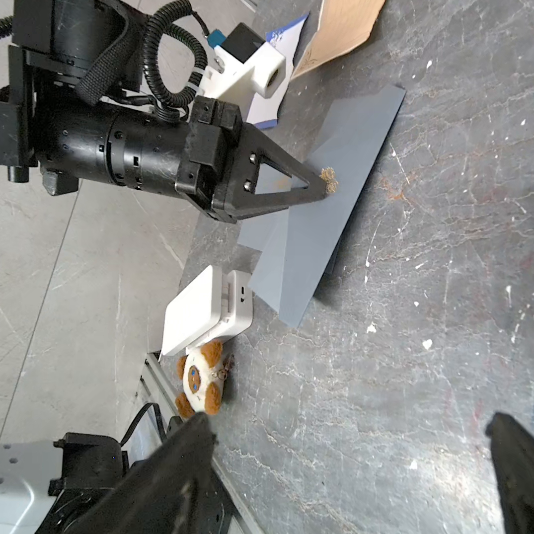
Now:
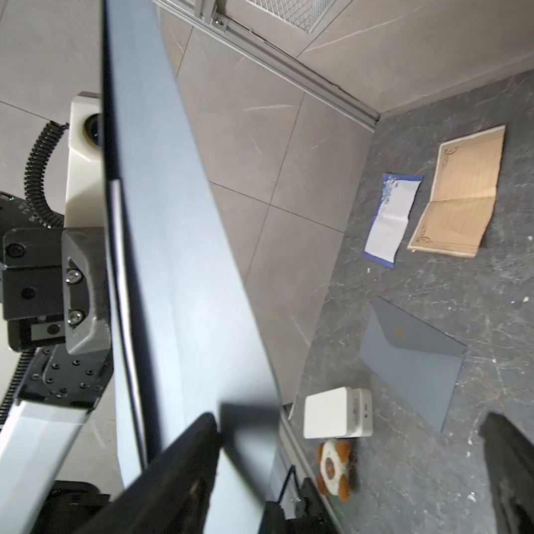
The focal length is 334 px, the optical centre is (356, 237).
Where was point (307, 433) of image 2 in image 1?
[166, 345]
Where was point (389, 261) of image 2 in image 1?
[271, 119]
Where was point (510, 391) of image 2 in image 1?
[414, 176]
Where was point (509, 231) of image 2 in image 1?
[406, 5]
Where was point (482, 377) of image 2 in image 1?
[380, 181]
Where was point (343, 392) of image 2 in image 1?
[209, 273]
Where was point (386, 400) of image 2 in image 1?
hidden
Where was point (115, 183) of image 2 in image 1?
moved
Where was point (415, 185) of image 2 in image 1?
[299, 26]
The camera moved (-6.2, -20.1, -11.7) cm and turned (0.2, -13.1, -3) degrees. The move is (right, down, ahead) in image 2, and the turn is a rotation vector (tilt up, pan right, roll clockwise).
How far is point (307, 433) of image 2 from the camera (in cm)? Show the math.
Match in image 1: (166, 345)
Lens distortion: small, but non-square pixels can throw off triangulation
Depth: about 59.3 cm
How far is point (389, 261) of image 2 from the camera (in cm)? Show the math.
Match in image 1: (271, 119)
Lens distortion: small, but non-square pixels can throw off triangulation
Depth: about 61.7 cm
